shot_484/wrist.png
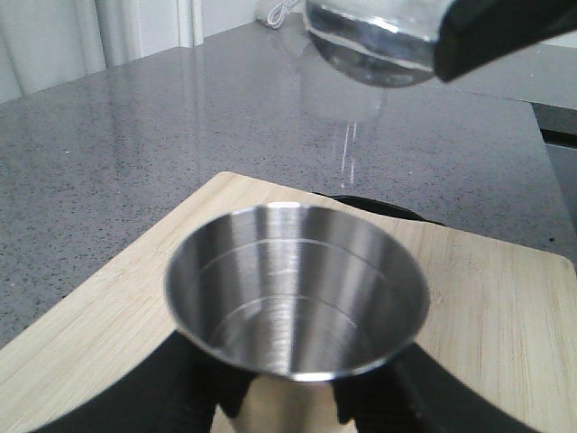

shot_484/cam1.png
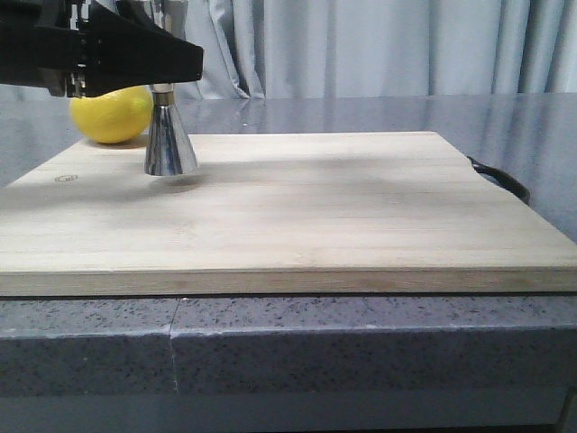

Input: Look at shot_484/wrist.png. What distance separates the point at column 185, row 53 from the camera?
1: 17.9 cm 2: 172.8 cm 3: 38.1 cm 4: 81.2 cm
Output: 4
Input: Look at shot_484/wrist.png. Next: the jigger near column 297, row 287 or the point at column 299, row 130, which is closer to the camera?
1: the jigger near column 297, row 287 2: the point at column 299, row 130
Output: 1
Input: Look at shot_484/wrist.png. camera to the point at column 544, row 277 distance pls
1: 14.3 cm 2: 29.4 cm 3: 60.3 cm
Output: 2
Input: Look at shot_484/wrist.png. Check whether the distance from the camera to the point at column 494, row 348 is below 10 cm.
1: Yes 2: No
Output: 2
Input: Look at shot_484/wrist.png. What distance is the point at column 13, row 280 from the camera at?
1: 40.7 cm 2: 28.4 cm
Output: 2
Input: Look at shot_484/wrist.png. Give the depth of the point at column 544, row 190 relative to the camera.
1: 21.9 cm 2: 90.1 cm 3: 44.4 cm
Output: 3
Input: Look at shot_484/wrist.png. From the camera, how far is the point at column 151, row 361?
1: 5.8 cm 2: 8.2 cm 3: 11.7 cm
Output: 2
